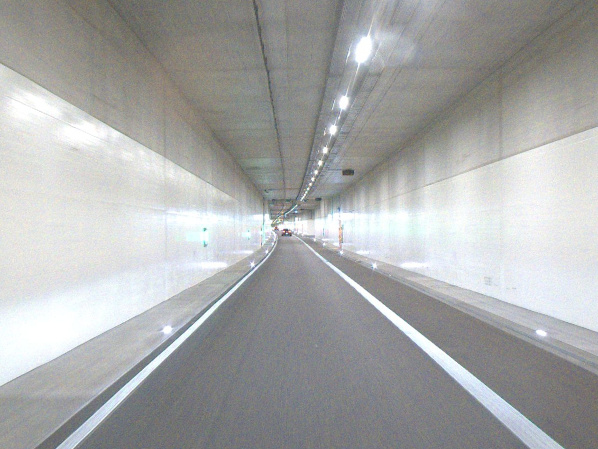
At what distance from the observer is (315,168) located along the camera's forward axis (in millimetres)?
42782

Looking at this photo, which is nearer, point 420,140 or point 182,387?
point 182,387

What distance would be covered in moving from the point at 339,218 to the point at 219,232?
142 feet

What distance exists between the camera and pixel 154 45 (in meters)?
14.7

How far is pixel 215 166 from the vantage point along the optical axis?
28.0 m

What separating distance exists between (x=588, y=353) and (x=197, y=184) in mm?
14305

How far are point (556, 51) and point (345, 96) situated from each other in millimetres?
7676

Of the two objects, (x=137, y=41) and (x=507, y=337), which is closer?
(x=507, y=337)

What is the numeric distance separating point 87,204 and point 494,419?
249 inches

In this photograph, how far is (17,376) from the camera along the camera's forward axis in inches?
305

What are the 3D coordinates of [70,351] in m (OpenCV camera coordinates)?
(-2.88, 1.53, 9.69)

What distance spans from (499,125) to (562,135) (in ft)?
13.3

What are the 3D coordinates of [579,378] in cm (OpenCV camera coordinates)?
(311, 162, 842)

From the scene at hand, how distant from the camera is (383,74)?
1731cm

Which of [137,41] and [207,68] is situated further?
[207,68]

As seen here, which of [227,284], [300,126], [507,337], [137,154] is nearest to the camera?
[507,337]

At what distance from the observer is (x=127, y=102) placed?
519 inches

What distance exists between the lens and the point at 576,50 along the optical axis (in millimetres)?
12577

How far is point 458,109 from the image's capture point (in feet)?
70.5

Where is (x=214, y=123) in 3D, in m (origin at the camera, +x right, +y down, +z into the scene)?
(-2.74, -3.12, 24.95)

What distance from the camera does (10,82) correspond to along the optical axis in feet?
25.4

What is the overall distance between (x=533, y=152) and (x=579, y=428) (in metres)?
9.47

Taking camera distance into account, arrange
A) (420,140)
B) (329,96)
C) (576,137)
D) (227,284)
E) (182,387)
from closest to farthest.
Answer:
(182,387) → (576,137) → (329,96) → (227,284) → (420,140)
